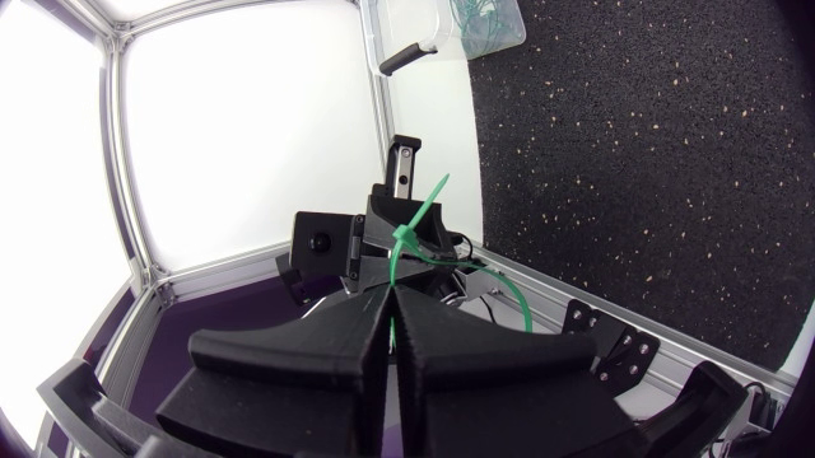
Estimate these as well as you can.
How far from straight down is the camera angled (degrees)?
67
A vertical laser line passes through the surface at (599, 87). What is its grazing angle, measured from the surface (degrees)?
90
